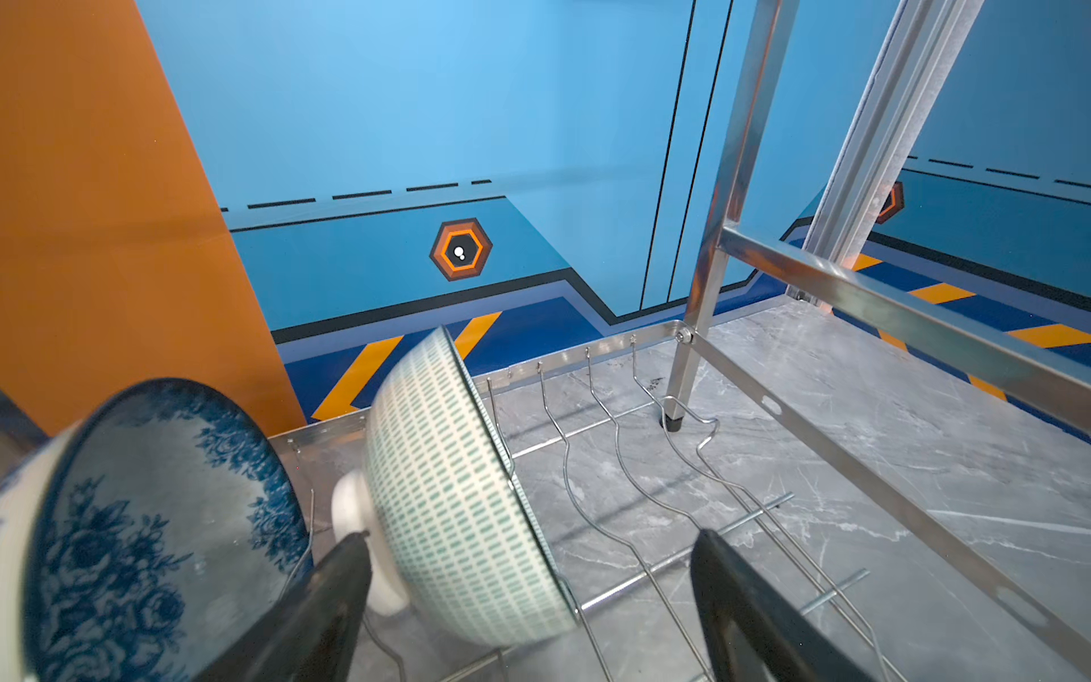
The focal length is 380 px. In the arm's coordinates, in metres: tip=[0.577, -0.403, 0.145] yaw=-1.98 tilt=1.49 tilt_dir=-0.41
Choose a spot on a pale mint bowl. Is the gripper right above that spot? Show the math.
Pale mint bowl: pixel (460, 502)
Going straight down, the gripper lands at: (532, 571)
Error right in the image: about -0.020 m
Error up in the image: about 0.010 m
Image right, in the arm's axes = (cos(yaw), sin(yaw)) = (cos(-1.98), sin(-1.98)) = (-0.398, -0.917)
Image up, in the arm's axes = (-sin(yaw), cos(yaw)) = (0.917, -0.398)
Move = error right * image right + error up * image up = -0.020 * (-0.398, -0.917) + 0.010 * (0.917, -0.398) = (0.017, 0.014) m
Goal = tip + move = (0.577, -0.403) + (0.017, 0.014) = (0.594, -0.389) m
Length of the move = sqrt(0.017^2 + 0.014^2) = 0.022 m
Lined up (within 0.02 m)? 0.022 >= 0.02, so no
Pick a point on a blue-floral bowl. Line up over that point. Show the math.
Blue-floral bowl: pixel (147, 531)
Going straight down, the gripper lands at: (532, 571)
Error right in the image: about -0.139 m
Error up in the image: about 0.029 m
Image right, in the arm's axes = (cos(yaw), sin(yaw)) = (cos(-1.98), sin(-1.98)) = (-0.398, -0.917)
Image up, in the arm's axes = (-sin(yaw), cos(yaw)) = (0.917, -0.398)
Move = error right * image right + error up * image up = -0.139 * (-0.398, -0.917) + 0.029 * (0.917, -0.398) = (0.082, 0.116) m
Goal = tip + move = (0.577, -0.403) + (0.082, 0.116) = (0.659, -0.287) m
Length of the move = sqrt(0.082^2 + 0.116^2) = 0.142 m
Already lined up (within 0.02 m)? 0.142 >= 0.02, so no
